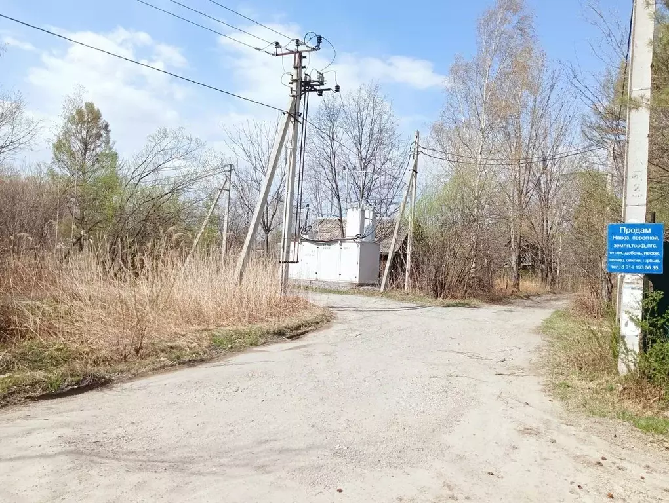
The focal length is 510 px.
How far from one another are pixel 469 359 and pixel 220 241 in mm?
11559

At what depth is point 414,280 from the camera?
21.6 metres

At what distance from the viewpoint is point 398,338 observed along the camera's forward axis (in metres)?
10.3

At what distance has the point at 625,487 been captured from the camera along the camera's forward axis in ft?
12.1

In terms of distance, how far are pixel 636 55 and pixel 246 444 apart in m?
6.33

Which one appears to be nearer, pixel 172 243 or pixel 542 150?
pixel 172 243

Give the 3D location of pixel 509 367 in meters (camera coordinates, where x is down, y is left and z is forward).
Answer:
(1.79, -2.69, 7.88)

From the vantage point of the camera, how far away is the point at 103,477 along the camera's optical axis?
3.47 meters

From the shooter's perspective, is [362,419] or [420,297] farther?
[420,297]

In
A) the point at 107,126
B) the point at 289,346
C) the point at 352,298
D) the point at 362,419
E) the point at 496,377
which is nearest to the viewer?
the point at 362,419

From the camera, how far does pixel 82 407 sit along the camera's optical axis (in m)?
5.19

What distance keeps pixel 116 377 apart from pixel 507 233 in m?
27.6

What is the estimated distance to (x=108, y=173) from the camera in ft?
71.8

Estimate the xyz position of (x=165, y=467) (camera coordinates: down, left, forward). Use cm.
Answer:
(157, 122, 371)

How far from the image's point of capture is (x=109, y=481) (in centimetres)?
341

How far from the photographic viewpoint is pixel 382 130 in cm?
3453

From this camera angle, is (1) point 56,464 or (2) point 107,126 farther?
(2) point 107,126

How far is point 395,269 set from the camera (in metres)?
24.5

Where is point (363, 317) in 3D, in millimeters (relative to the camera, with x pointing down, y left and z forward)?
(1740, -746, 13383)

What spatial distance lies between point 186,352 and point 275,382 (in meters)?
2.04

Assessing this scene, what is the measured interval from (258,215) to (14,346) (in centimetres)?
671

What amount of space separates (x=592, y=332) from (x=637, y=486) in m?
3.29

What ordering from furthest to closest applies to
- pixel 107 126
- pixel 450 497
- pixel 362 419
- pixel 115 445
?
pixel 107 126 > pixel 362 419 > pixel 115 445 > pixel 450 497
